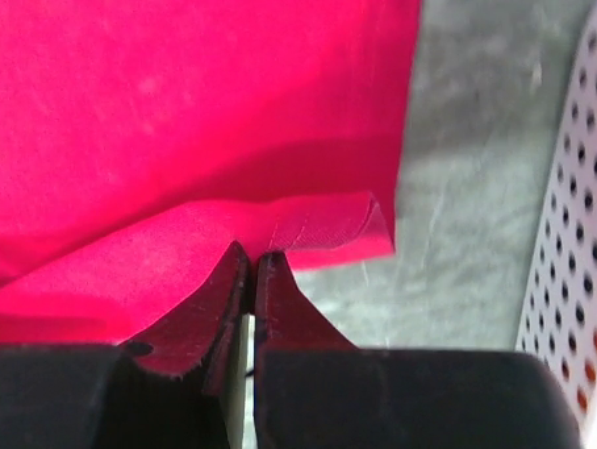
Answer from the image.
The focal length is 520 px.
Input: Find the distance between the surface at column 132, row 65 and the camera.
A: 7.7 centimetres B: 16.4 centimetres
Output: B
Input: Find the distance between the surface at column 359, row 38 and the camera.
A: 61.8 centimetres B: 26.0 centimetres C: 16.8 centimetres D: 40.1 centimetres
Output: C
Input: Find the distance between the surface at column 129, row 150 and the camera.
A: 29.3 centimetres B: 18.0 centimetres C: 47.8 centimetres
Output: B
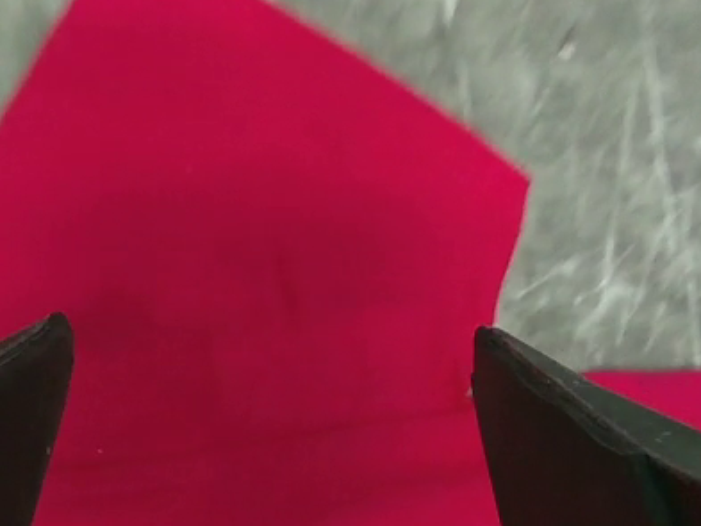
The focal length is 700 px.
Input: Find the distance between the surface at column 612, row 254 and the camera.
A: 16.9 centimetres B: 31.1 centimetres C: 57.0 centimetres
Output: B
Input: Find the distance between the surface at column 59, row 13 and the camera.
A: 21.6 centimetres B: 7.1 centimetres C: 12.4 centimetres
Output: A
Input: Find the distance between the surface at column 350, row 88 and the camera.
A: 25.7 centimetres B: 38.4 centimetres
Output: A
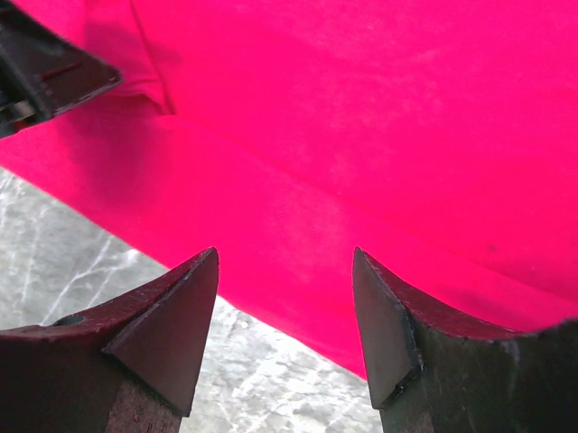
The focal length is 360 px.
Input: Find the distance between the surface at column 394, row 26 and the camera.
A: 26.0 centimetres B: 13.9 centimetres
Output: A
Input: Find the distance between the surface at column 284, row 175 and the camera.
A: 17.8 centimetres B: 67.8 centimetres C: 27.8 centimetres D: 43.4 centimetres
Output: C
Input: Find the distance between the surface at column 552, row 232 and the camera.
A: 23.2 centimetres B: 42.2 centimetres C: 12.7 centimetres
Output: A
